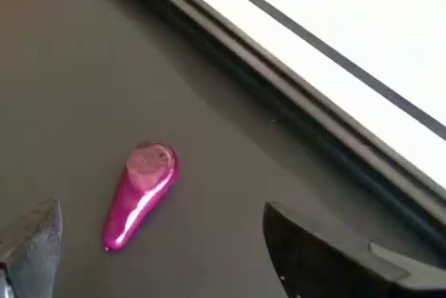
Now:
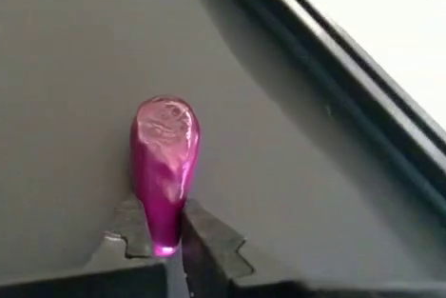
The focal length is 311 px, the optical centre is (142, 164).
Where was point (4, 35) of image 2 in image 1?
[13, 102]
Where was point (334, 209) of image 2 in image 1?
[286, 198]
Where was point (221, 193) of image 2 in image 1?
[193, 198]
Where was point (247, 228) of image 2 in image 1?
[216, 223]
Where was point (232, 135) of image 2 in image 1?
[198, 151]
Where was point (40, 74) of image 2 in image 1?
[44, 128]
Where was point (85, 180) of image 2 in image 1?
[87, 203]
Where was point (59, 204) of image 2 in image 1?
[70, 224]
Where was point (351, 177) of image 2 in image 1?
[299, 170]
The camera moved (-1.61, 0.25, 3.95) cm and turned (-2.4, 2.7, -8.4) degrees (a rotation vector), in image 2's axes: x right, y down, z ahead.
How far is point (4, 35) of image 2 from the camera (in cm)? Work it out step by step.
Match in image 1: (13, 102)
Lens distortion: small
Without the rotation = (13, 102) rotated by (2.4, -2.7, 8.4) degrees = (6, 67)
Parallax in y = 67 - 35 = 32 px
Pixels from centre = 67 - 164 = -97 px
Depth = (focal length · move down - pixels from centre · move ahead) / parallax = (311 · 0.25 - (-97) · 3.95) / 32 = (77.75 - (-383.15)) / 32 = 460.9 / 32 = 14.4 cm
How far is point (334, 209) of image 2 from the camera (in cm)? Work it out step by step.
Match in image 1: (286, 198)
Lens distortion: small
Without the rotation = (286, 198) rotated by (2.4, -2.7, 8.4) degrees = (263, 203)
Parallax in x = 263 - 334 = -71 px
Pixels from centre = 263 - 142 = 121 px
Depth = (focal length · move right - pixels from centre · move ahead) / parallax = (311 · (-1.61) - 121 · 3.95) / (-71) = (-500.71 - 477.95) / (-71) = -978.66 / (-71) = 13.8 cm
